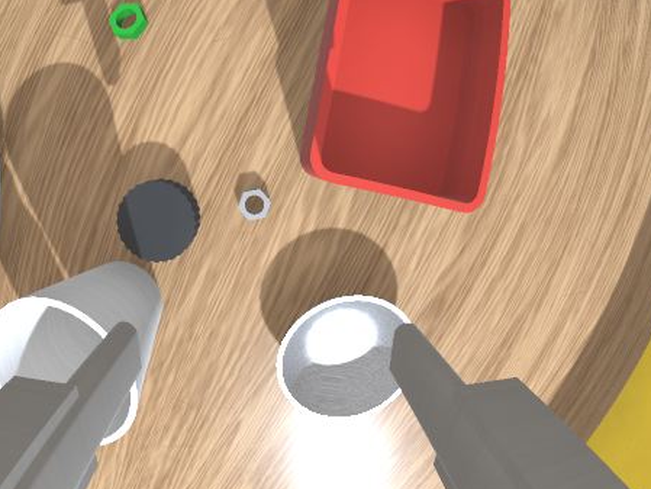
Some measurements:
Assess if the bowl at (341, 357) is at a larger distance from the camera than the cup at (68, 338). Yes.
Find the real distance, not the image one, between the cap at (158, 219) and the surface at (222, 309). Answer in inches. 2.7 in.
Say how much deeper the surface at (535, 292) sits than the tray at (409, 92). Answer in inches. 2.0 in.
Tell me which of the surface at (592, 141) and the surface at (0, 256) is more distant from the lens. The surface at (592, 141).
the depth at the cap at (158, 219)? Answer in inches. 7.5 in.
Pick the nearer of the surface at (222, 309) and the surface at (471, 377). The surface at (222, 309).
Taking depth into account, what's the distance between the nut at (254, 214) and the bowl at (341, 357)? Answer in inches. 4.2 in.
